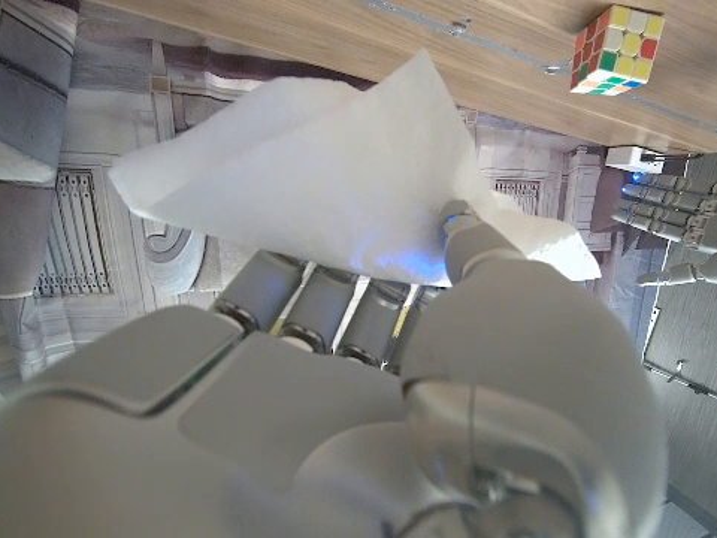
The surface at <516, 20> and the surface at <586, 126>: distance, in meters? Answer in JSON. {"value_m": 0.497}
hey which is further back, the surface at <586, 126> or the surface at <631, 307>
Answer in JSON. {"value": "surface at <631, 307>"}
How far off is the surface at <544, 53> from the surface at <45, 99>, in meters? Answer in JSON. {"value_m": 0.721}
Find the depth of the surface at <516, 20>. In meters, please. Answer in JSON. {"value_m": 0.378}
Find the distance between the surface at <668, 348> and the camera. In meters, please. Answer in JSON. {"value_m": 1.792}
Has the surface at <544, 53> got more than 0.3 metres of space between it and the camera? Answer in JSON. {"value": true}
How far does the surface at <45, 99> lie from the point of view of this shot, in meters? Answer in JSON. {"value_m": 0.564}
